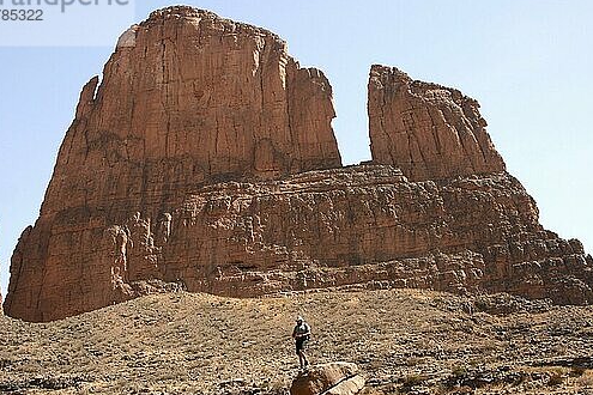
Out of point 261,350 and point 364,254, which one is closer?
point 261,350

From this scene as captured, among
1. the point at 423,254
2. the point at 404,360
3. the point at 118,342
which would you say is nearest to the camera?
the point at 404,360

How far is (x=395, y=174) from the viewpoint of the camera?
7787 cm

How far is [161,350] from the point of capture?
57.8m

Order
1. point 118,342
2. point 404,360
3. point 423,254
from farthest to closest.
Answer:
point 423,254, point 118,342, point 404,360

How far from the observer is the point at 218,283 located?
233 feet

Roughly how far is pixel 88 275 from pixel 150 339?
50.8 ft

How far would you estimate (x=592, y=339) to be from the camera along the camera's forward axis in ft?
184

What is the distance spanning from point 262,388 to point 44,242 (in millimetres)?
42935

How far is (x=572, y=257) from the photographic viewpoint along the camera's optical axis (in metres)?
68.7

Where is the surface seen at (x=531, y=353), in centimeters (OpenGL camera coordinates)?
(1188, -791, -4936)

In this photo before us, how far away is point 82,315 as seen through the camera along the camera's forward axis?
2641 inches

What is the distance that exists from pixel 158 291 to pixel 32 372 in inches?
703

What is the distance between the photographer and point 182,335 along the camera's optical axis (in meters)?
60.2

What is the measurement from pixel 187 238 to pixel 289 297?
35.5 feet

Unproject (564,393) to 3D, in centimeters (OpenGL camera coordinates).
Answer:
(843, -616, -3065)

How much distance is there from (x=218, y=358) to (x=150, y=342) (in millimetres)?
6384

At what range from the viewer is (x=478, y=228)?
73.1m

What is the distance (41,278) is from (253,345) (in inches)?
1057

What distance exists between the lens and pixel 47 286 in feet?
249

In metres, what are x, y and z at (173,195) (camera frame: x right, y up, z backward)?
(-9.80, 0.14, -78.06)

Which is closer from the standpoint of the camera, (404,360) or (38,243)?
(404,360)

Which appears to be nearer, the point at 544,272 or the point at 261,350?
the point at 261,350
